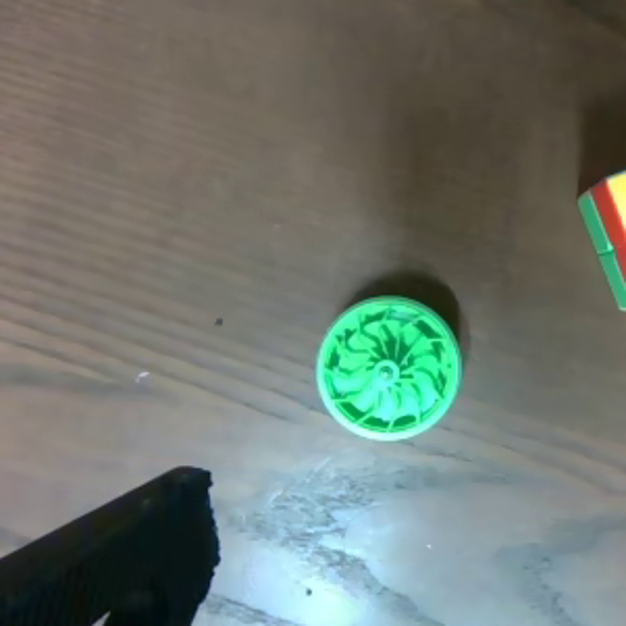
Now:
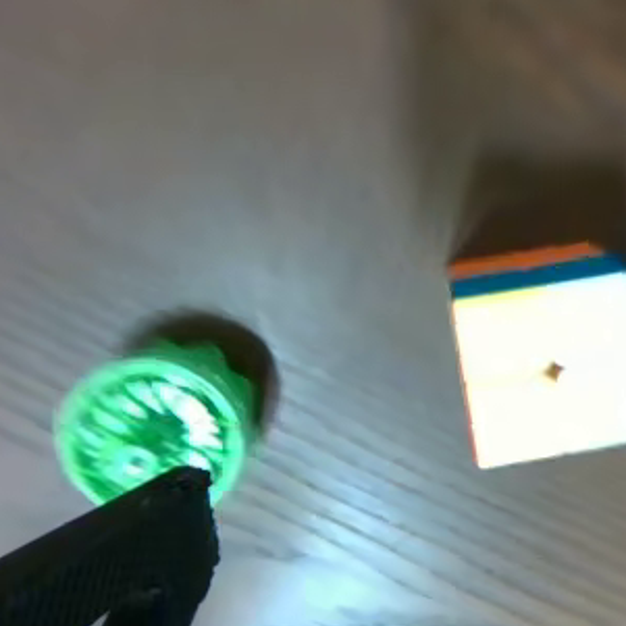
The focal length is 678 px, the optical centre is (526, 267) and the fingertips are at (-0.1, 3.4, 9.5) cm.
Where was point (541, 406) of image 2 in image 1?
out of view
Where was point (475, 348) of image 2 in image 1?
out of view
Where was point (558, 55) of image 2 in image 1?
[620, 21]
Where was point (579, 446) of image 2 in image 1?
out of view
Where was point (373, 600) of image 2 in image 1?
[582, 508]
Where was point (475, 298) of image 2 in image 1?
[624, 174]
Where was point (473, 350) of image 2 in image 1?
out of view
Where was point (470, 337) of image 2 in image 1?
[625, 204]
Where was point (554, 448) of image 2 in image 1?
out of view
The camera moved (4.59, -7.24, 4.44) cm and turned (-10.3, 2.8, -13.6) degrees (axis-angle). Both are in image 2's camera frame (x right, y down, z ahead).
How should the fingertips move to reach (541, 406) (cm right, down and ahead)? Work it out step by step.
Same point in image 1: out of view, so can't triangulate
Estimated depth ≈ 18.5 cm
Right of the camera = (x - centre x) * depth / focal length = (541 - 526) * 18.5 / 678 = 0.4 cm
Down from the camera = (y - centre y) * depth / focal length = (406 - 267) * 18.5 / 678 = 3.8 cm
From the fingertips = (right, down, depth) - fingertips = (0.4, 3.8, 18.5) - (-0.1, 3.4, 9.5) = (0.5, 0.4, 9.0) cm
Would the fingertips close on that exact spot? no
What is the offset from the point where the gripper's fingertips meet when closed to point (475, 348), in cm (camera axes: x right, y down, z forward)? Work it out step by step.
Same point in image 1: out of view, so can't triangulate
Estimated depth ≈ 17.9 cm
Right of the camera = (x - centre x) * depth / focal length = (475 - 526) * 17.9 / 678 = -1.3 cm
Down from the camera = (y - centre y) * depth / focal length = (348 - 267) * 17.9 / 678 = 2.1 cm
From the fingertips = (right, down, depth) - fingertips = (-1.3, 2.1, 17.9) - (-0.1, 3.4, 9.5) = (-1.2, -1.3, 8.4) cm
Would the fingertips close on that exact spot? no
